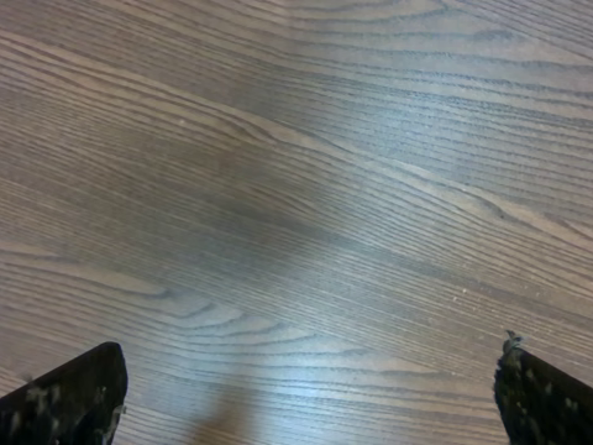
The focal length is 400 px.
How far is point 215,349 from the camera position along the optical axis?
1.184 ft

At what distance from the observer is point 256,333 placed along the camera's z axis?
0.356 metres

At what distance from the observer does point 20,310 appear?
0.360 m

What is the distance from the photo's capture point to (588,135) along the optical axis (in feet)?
1.015

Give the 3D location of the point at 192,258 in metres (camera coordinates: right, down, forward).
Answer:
(-0.088, 0.031, 0.344)

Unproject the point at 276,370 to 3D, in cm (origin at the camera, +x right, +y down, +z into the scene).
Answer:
(-1.8, 13.4, 36.3)

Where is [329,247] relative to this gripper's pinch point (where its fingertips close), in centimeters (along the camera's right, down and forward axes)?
(2.4, -1.3, 24.3)

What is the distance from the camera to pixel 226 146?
12.73 inches

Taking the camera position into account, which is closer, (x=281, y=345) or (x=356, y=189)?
(x=356, y=189)

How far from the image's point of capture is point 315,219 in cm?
33.4

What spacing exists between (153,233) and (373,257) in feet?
0.609

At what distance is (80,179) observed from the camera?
1.094 feet

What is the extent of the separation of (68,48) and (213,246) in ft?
0.614

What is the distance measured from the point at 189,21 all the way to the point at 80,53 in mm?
88

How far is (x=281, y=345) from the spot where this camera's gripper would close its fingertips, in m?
0.274

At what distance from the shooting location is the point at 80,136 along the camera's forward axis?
1.070 feet

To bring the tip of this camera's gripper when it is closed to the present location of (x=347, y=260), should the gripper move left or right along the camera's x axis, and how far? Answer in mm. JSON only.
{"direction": "right", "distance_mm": 40}

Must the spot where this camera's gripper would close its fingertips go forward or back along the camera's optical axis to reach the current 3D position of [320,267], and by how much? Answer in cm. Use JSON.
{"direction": "forward", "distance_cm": 24.7}

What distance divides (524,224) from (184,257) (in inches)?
11.31

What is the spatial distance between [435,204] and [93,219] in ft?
0.931

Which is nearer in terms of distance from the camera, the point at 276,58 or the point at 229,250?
the point at 276,58

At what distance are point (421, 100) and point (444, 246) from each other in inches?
4.77

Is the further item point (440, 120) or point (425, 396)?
point (425, 396)

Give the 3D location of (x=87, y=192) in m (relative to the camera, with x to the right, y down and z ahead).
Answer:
(-0.171, -0.025, 0.335)

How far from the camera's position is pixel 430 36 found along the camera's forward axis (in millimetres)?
300
